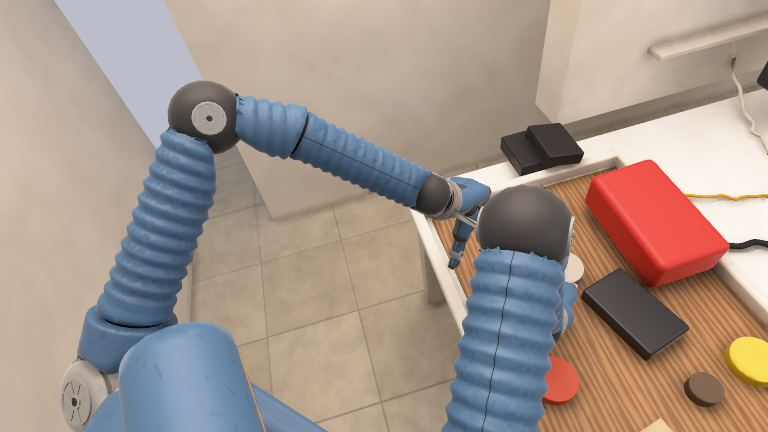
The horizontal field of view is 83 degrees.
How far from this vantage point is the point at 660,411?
39.90 inches

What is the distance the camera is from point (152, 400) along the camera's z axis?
38.3cm

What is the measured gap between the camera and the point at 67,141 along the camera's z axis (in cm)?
160.2

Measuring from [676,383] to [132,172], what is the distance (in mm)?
2204

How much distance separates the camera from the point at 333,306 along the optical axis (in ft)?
7.016

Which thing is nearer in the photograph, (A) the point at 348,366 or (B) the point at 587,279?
(B) the point at 587,279

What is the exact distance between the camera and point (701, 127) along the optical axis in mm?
1595

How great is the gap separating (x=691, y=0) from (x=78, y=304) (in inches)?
87.91

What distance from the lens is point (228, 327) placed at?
2.140 meters

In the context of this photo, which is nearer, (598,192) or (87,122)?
(598,192)

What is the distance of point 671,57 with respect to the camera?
1499mm

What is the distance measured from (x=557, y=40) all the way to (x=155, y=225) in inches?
56.52

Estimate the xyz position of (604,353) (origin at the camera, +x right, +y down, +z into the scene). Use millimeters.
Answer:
(563, 351, 1115)

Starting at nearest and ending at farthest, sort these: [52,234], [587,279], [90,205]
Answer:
[587,279], [52,234], [90,205]

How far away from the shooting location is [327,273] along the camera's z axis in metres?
2.271

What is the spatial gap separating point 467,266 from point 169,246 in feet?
2.994

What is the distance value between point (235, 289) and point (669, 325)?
1910mm

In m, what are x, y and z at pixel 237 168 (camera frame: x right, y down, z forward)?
(-0.981, -0.318, 2.921)

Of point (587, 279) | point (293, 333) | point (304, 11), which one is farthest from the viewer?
point (293, 333)

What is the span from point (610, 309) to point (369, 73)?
1432 mm

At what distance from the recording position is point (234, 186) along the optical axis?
2808mm

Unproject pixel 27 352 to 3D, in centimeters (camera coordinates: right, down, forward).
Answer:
(-94.7, 36.3, 115.9)

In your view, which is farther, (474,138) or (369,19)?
(474,138)
